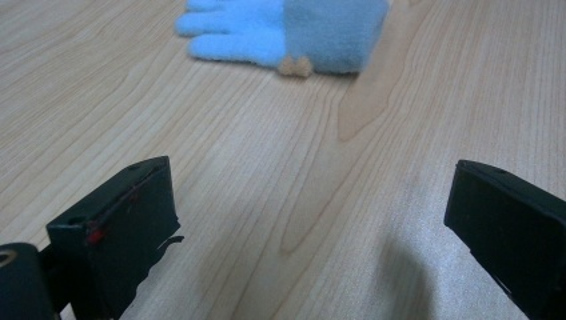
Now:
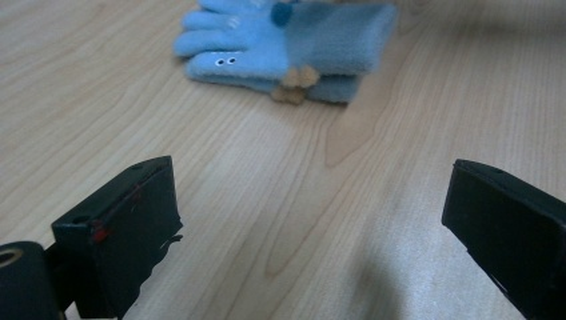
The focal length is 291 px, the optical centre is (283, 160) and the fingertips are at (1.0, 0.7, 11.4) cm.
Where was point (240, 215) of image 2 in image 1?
[252, 192]
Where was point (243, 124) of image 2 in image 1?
[251, 101]
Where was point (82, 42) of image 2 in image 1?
[81, 26]
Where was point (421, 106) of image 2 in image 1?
[437, 75]
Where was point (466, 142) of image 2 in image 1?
[487, 110]
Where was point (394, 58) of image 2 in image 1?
[406, 28]
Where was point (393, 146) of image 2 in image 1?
[409, 117]
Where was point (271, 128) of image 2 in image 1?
[280, 103]
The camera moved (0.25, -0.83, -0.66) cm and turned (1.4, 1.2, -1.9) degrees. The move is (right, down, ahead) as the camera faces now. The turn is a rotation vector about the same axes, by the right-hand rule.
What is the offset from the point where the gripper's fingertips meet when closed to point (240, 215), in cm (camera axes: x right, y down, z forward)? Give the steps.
Match in image 1: (252, 192)
Lens distortion: small
Without the rotation = (252, 192) rotated by (-1.4, -1.2, 1.9) degrees = (245, 198)
Disparity in y = 198 - 215 = -17 px
Pixels from centre = 198 - 160 = 38 px
Depth = (focal length * move down - pixels from centre * move ahead) / disparity = (291 * (-0.83) - 38 * (-0.66)) / (-17) = (-241.53 - (-25.08)) / (-17) = -216.45 / (-17) = 12.7 cm
Right of the camera = (x - centre x) * depth / focal length = (240 - 283) * 12.7 / 291 = -1.9 cm
Down from the camera = (y - centre y) * depth / focal length = (215 - 160) * 12.7 / 291 = 2.4 cm
Offset = (right, down, depth) - fingertips = (-1.9, 2.4, 12.7) - (1.0, 0.7, 11.4) = (-2.9, 1.7, 1.3) cm
Between the fingers? no
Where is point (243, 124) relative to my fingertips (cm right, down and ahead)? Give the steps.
Match in image 1: (251, 101)
Lens distortion: small
Without the rotation = (251, 101) rotated by (-1.4, -1.2, 1.9) degrees = (247, 107)
Disparity in y = 107 - 124 = -17 px
Pixels from centre = 107 - 160 = -53 px
Depth = (focal length * move down - pixels from centre * move ahead) / disparity = (291 * (-0.83) - (-53) * (-0.66)) / (-17) = (-241.53 - 34.98) / (-17) = -276.51 / (-17) = 16.3 cm
Right of the camera = (x - centre x) * depth / focal length = (243 - 283) * 16.3 / 291 = -2.2 cm
Down from the camera = (y - centre y) * depth / focal length = (124 - 160) * 16.3 / 291 = -2.0 cm
Offset = (right, down, depth) - fingertips = (-2.2, -2.0, 16.3) - (1.0, 0.7, 11.4) = (-3.2, -2.7, 4.9) cm
Between the fingers? no
